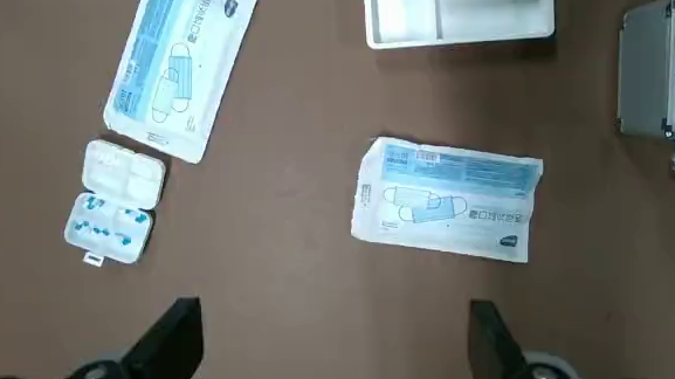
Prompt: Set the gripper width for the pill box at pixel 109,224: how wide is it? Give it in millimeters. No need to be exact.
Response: About 108 millimetres, judging by the image.

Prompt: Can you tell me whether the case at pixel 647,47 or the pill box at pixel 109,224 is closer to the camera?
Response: Looks like the case.

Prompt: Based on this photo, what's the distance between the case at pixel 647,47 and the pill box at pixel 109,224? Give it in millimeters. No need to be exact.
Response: 732 millimetres or so.

